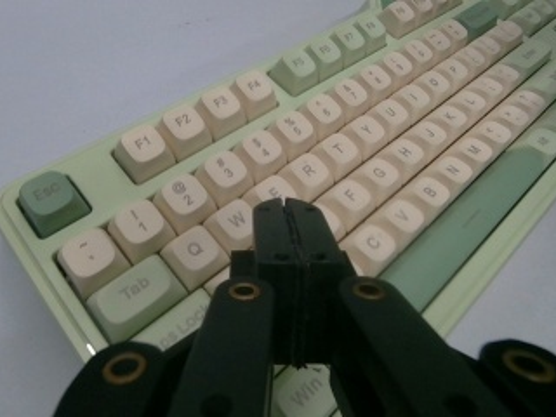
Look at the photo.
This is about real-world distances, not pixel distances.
Q: Distance from point x=87, y=59 to point x=544, y=65?
A: 0.272m
Q: camera to point x=364, y=136 longer than camera to point x=478, y=73? True or false?
A: false
Q: depth of point x=544, y=65
A: 0.237m
Q: Let me know the depth of point x=112, y=304.
A: 0.111m
Q: dist point x=364, y=136 to point x=412, y=247?
A: 0.053m
